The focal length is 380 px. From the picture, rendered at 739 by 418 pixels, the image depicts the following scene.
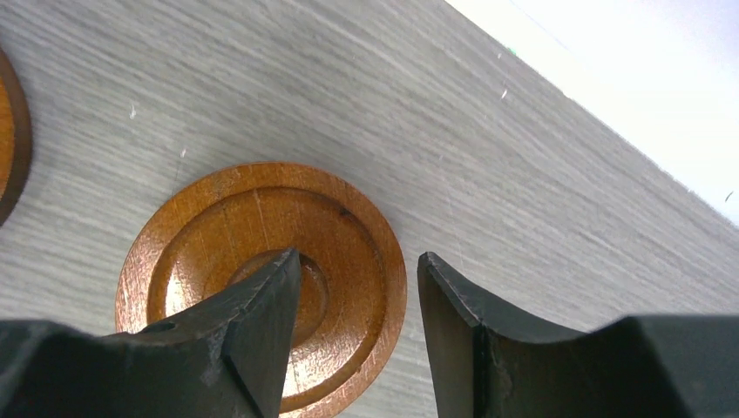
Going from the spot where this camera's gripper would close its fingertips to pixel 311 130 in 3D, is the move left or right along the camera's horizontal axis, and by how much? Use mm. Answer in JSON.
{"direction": "left", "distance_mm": 19}

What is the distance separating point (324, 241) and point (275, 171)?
3.3 centimetres

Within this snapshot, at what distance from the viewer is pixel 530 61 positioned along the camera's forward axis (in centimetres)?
18.7

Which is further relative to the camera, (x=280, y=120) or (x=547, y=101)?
(x=547, y=101)

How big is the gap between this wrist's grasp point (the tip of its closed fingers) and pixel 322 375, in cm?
5.0

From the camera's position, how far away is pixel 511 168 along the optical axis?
0.188m

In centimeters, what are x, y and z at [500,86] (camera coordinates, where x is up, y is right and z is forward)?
(6.2, 6.6, 18.3)

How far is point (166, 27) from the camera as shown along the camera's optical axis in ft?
0.441

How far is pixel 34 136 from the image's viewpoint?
12.5 cm

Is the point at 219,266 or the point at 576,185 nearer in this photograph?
the point at 219,266

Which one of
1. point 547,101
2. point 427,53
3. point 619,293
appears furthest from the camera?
point 619,293

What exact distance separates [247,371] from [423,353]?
0.114 meters

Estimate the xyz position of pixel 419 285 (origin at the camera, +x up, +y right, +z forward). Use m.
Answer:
(-0.027, 0.021, 0.144)

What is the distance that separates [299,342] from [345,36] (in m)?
0.127

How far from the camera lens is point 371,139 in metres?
0.163

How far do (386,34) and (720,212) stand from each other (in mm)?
254

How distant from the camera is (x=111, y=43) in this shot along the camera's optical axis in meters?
0.130

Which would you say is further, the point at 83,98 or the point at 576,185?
the point at 576,185

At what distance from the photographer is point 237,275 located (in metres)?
0.143

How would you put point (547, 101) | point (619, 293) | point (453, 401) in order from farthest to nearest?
point (619, 293) > point (547, 101) > point (453, 401)

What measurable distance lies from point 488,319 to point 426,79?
121 millimetres

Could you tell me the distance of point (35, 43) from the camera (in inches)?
4.84

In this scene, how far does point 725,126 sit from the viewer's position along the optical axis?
0.798 ft

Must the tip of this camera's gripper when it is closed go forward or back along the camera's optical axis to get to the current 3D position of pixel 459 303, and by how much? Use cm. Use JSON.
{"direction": "back", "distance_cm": 5.8}

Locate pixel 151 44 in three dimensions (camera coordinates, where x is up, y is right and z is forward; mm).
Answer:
(60, -76, 133)

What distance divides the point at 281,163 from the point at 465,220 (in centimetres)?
9.2

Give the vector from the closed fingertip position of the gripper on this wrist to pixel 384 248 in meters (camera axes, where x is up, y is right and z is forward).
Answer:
(0.003, 0.011, 0.008)
